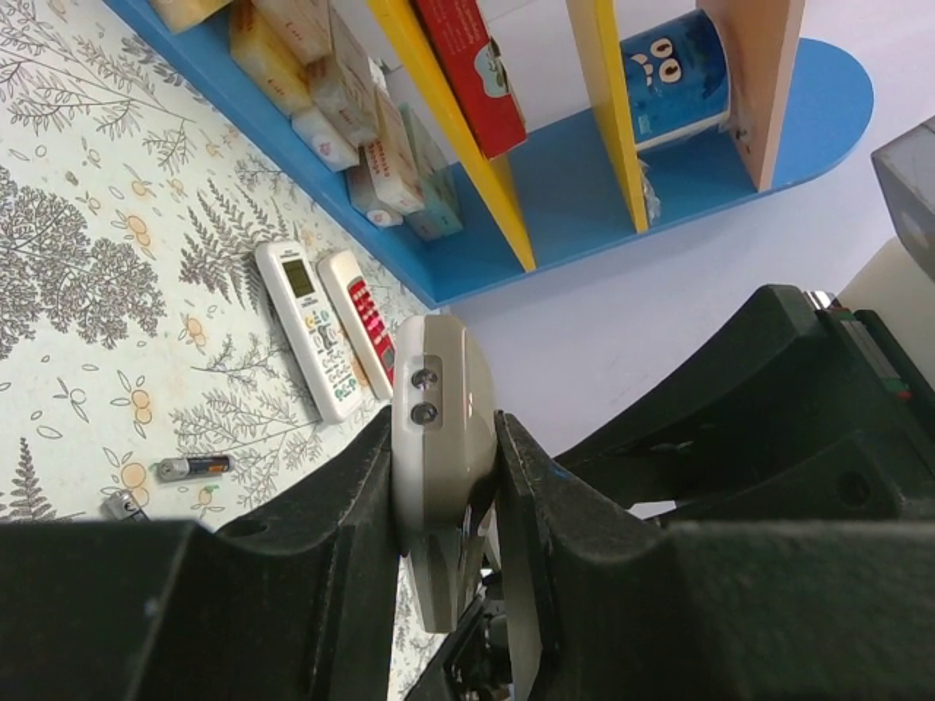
What is the distance between the camera and the slim white remote control at (307,317)? No need to be exact. Write numbers in words. Thirty-nine centimetres.
How long is the slim white remote control at (307,317), as best you can tell? No need to be exact. Write numbers in words. Thirteen centimetres.
